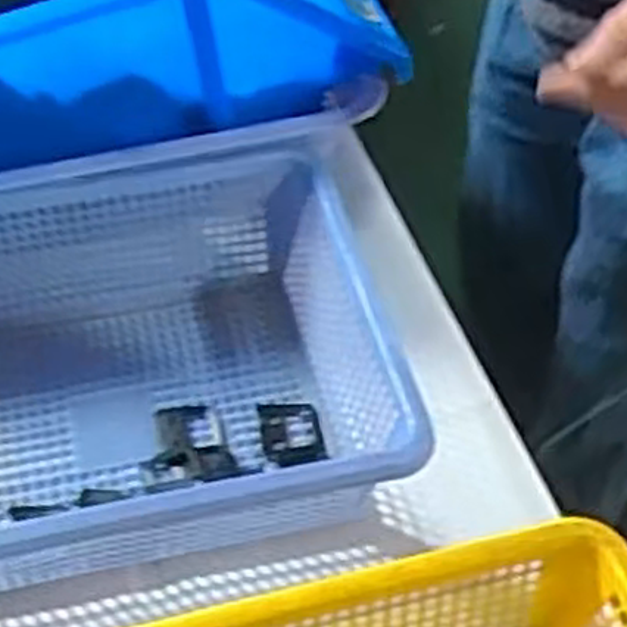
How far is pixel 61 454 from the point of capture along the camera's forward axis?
557mm

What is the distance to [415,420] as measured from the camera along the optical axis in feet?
1.536

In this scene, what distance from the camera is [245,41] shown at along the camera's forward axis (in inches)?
22.21

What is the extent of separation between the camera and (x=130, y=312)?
24.05 inches

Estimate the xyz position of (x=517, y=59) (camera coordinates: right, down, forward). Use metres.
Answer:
(0.160, -0.201, 0.868)

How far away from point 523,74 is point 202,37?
39.9cm

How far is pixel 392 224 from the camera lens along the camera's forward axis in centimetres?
68.1

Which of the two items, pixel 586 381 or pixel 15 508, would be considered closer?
pixel 15 508

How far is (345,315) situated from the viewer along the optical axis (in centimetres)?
54.0

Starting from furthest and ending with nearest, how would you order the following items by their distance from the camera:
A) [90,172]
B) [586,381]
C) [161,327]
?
[586,381] > [161,327] > [90,172]

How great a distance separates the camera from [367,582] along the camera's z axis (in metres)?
0.422

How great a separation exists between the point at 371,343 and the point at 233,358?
114mm

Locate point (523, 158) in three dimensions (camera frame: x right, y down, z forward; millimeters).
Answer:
(185, -138, 976)

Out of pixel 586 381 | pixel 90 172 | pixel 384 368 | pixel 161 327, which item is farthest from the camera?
pixel 586 381

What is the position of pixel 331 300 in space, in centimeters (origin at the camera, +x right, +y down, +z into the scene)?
(0.9, -0.6, 55.7)

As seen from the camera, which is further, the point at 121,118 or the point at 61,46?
the point at 121,118

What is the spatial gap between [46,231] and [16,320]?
6.0 centimetres

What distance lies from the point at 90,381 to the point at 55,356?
0.085 feet

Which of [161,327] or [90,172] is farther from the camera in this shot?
[161,327]

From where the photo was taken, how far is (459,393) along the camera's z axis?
0.591 meters

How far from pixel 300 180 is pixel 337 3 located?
0.103 metres

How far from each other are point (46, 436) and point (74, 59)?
197mm

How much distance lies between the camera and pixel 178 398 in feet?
1.907
